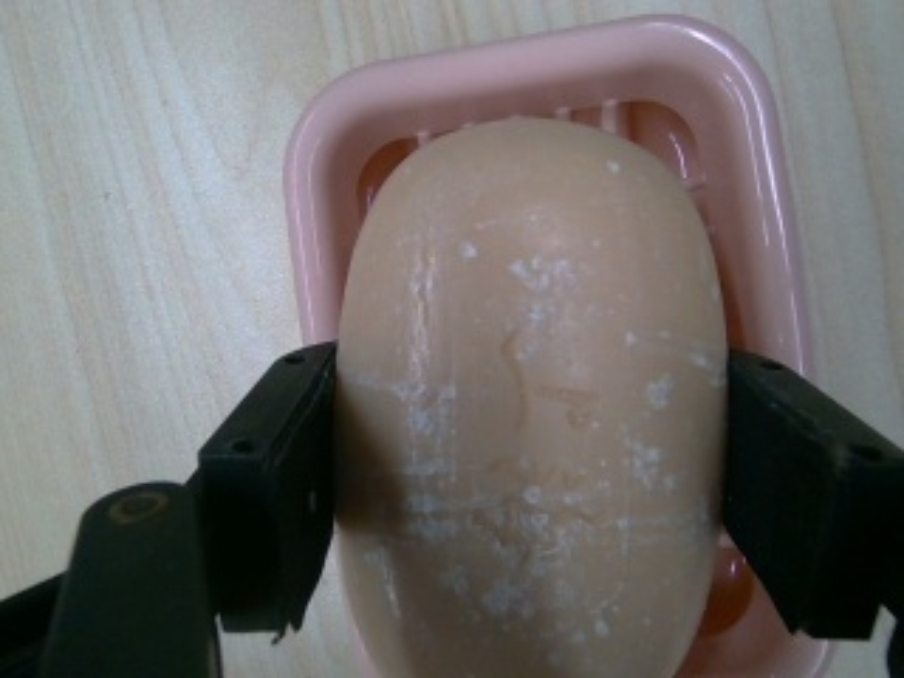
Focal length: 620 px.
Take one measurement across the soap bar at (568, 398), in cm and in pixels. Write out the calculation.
Physical size ≈ 5.0 cm
Edges: (337, 398), (724, 398)
Apparent size = 724 - 337 = 387 px
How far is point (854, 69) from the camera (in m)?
0.129
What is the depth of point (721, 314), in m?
0.082
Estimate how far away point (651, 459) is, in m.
0.072
